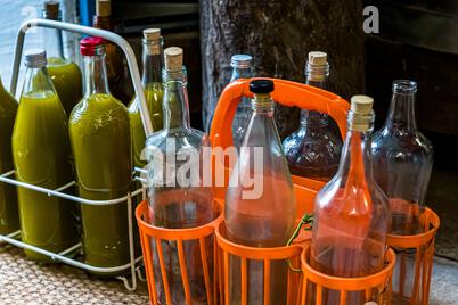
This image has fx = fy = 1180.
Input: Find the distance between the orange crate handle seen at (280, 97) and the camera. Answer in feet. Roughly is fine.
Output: 5 feet
